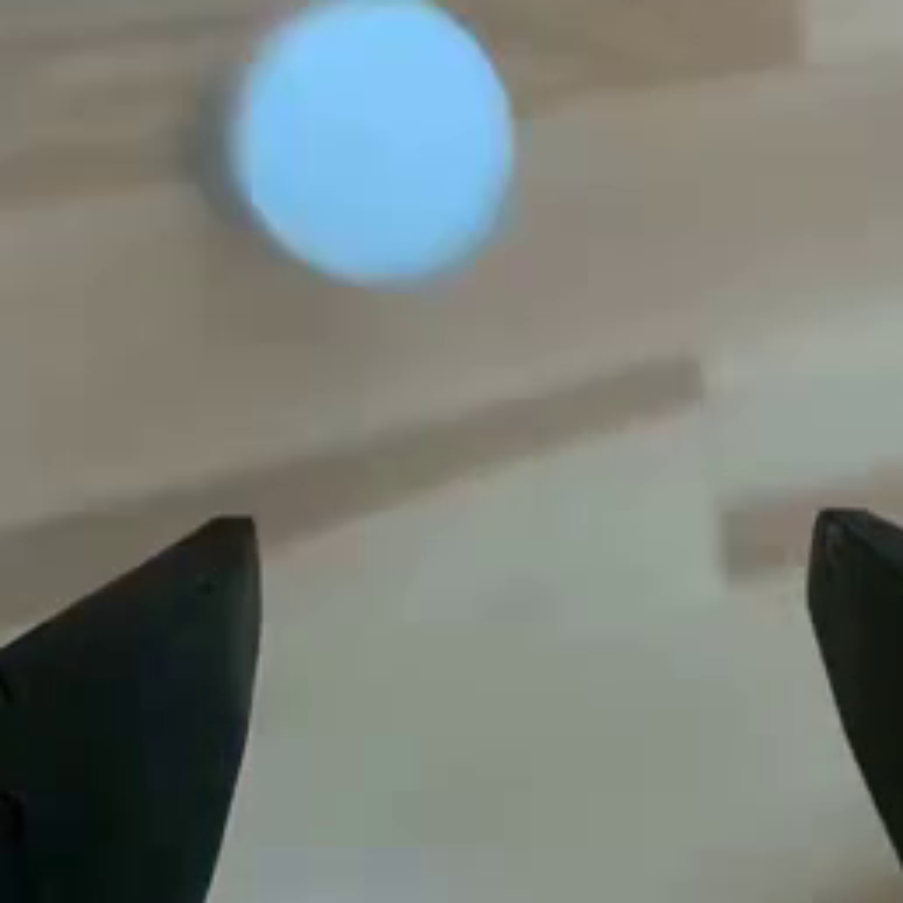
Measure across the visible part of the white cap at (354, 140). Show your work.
Actual size ≈ 2.8 cm
Edge pixels: (222, 140), (512, 140)
Apparent size = 512 − 222 = 290 px
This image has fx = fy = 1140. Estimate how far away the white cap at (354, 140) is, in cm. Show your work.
Depth = focal length × actual size ÷ apparent size = 1140 × 2.8 ÷ 290 = 11.0 cm
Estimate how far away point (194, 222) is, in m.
0.161
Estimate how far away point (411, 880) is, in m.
0.193
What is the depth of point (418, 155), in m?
0.108
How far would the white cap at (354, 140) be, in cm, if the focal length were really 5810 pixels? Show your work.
Depth = focal length × actual size ÷ apparent size = 5810 × 2.8 ÷ 290 = 56.1 cm
